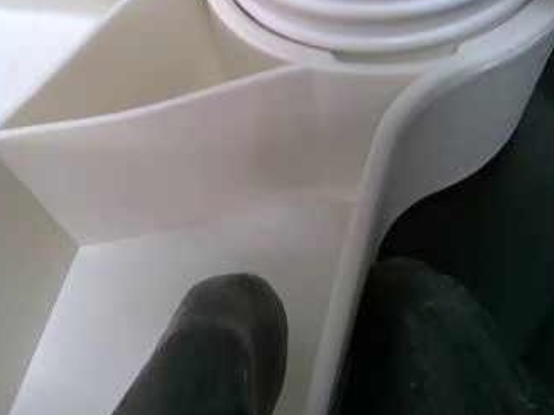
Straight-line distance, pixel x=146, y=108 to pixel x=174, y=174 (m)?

0.017 m

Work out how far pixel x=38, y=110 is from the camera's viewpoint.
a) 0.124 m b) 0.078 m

a

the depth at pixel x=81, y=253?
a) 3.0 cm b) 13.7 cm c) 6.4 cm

b

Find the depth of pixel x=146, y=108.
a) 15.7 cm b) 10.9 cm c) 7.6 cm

b

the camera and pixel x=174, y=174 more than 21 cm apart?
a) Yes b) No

b

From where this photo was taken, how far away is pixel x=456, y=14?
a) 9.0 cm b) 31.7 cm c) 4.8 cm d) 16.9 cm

a

